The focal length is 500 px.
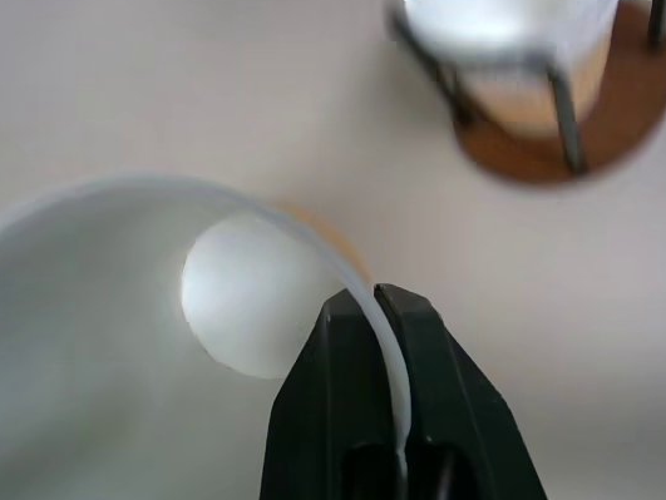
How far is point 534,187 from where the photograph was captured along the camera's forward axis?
262 mm

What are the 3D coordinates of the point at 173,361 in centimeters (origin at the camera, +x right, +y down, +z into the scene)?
(-4.1, 2.9, 12.4)

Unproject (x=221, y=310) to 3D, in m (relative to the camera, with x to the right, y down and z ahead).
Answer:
(-0.030, 0.016, 0.130)

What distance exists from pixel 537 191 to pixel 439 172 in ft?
0.176

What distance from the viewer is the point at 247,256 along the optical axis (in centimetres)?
12.6

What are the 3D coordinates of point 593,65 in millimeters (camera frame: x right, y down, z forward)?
(102, -73, 197)

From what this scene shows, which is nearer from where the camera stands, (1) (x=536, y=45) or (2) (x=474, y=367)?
(2) (x=474, y=367)

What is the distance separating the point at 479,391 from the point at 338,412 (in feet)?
0.063

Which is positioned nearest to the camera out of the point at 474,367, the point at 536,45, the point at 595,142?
the point at 474,367

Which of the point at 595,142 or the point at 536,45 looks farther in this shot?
the point at 595,142

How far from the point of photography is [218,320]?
13.1 centimetres

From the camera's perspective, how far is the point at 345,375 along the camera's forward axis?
6.5cm

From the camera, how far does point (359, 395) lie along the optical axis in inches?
2.49

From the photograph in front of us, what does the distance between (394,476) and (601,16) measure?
0.164 meters

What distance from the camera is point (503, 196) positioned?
26.9 centimetres

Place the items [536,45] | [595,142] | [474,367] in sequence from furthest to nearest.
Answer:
[595,142], [536,45], [474,367]

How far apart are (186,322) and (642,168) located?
22.5 cm

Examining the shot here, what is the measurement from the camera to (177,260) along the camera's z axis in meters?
0.122

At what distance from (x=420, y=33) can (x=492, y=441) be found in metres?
0.144

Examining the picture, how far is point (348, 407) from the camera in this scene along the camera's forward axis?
0.203 feet

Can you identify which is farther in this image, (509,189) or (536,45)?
(509,189)

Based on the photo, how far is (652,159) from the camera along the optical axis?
239 millimetres

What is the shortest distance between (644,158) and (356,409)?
23.9cm
